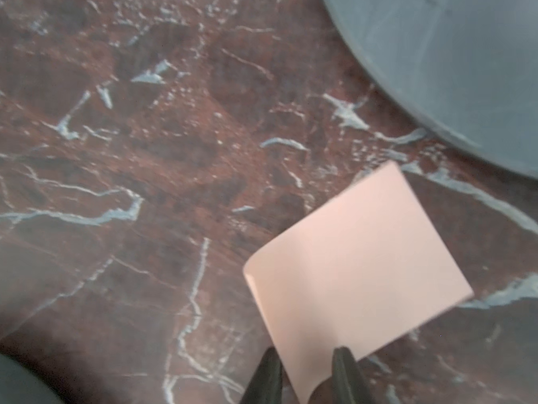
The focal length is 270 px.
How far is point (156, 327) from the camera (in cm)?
10.5
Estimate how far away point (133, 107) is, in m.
0.11
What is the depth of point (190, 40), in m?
0.10
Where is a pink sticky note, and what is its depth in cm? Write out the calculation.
Pixel: (358, 274)
Endpoints: (271, 336), (432, 226)
Apparent span = √((432 − 271)² + (336 − 226)²) = 195 px
Actual span ≈ 6.9 cm
Depth = focal length × actual span ÷ apparent span = 270 × 6.9 ÷ 195 = 9.6 cm
